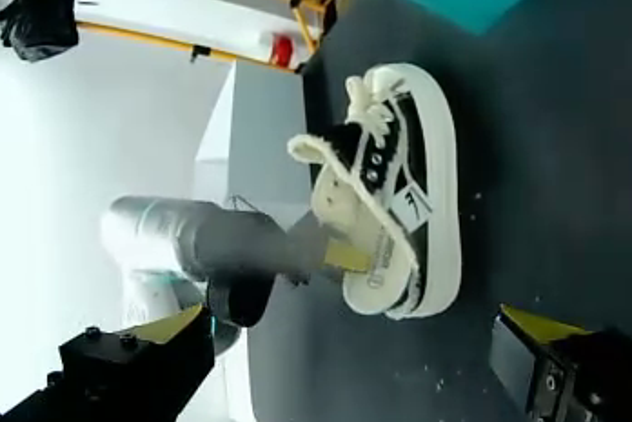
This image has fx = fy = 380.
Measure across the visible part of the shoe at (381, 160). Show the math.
True span ≈ 23.6 cm
Opposite edges: (350, 78), (438, 312)
Span in pixels = √((438 - 350)² + (312 - 78)²) = 250 px
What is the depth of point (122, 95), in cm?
169.4
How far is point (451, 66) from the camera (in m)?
0.378
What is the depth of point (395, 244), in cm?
32.4
